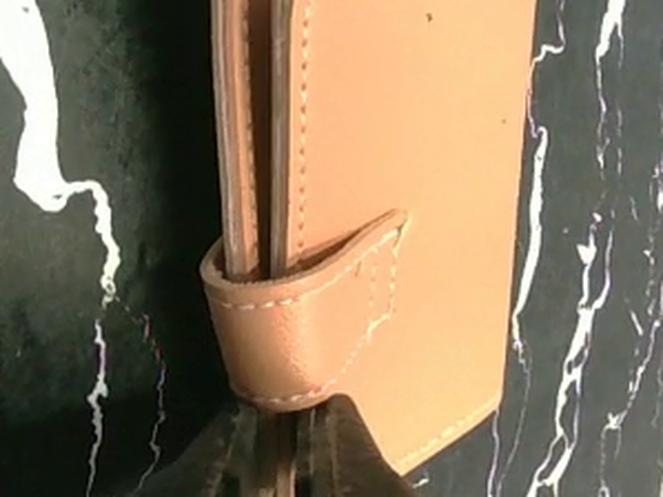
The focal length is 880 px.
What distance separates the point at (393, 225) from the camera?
about 140 mm
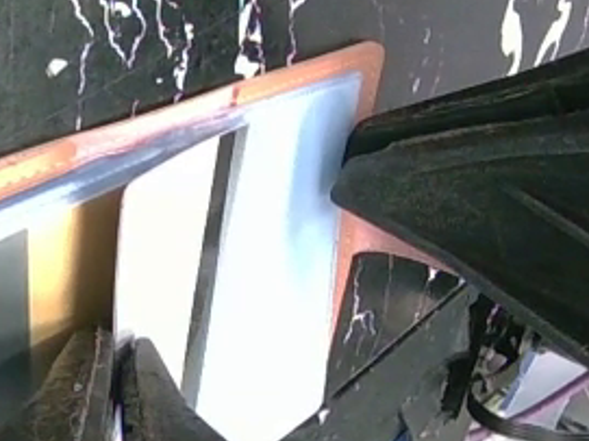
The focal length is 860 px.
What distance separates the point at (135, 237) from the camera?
about 149 mm
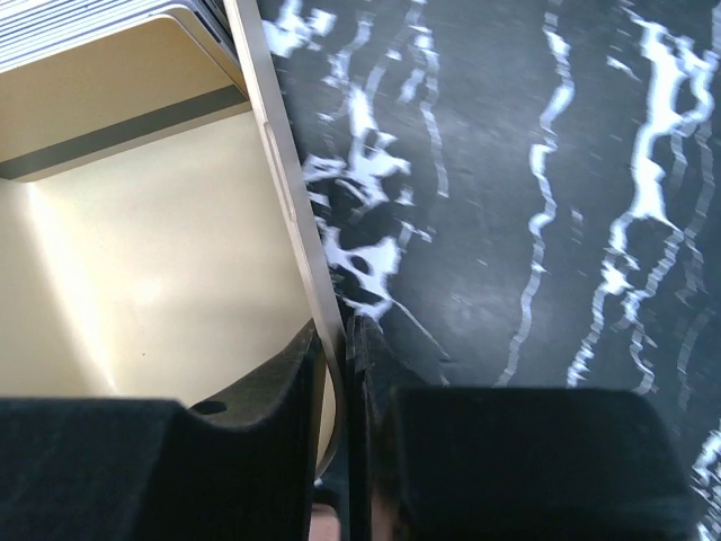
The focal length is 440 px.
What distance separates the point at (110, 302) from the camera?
about 160 mm
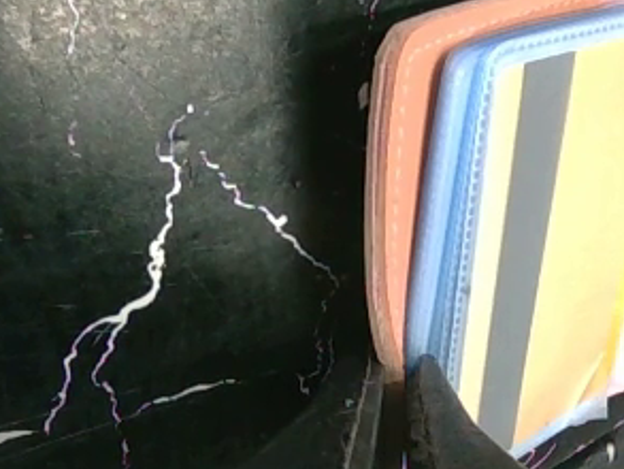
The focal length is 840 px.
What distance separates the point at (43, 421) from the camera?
about 118 mm
